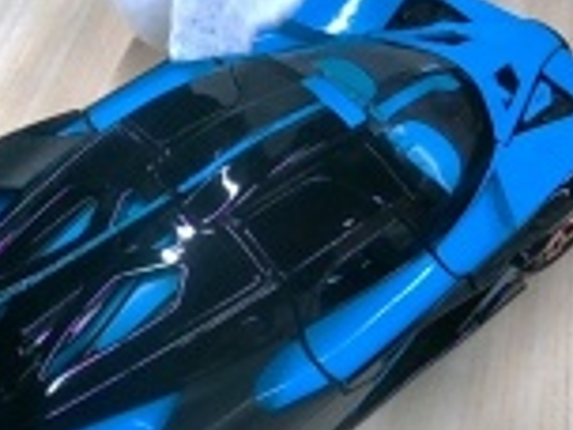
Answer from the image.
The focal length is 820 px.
(1) From the camera, how far is the spot at pixel <156, 24>? In cm, please. Roughly is fine. Tell me briefly.
Solution: The distance from the camera to the spot at pixel <156, 24> is 14 cm.
(2) So how far away from us is the car at pixel <216, 254> in this picture? In cm, please. Roughly is fine. Tell me briefly.
Solution: Along the camera's viewing axis, the car at pixel <216, 254> is 11 cm out.
(3) If I'm looking through this camera, how far away is the spot at pixel <43, 284>? In cm, please. Roughly is fine. Tell me briefly.
Solution: From where the picture was taken, the spot at pixel <43, 284> is about 10 cm away.
(4) The spot at pixel <205, 416> vs the spot at pixel <469, 201>: is the first one farther from the camera? (Y/N)
Solution: N
(5) Would the spot at pixel <254, 141> be more than 8 cm from the camera in this shot? (Y/N)
Solution: Y
(6) depth from camera for the spot at pixel <197, 363>
In cm, please. Roughly is fine. Tell me briefly.
Solution: The spot at pixel <197, 363> has a depth from the camera of 10 cm.
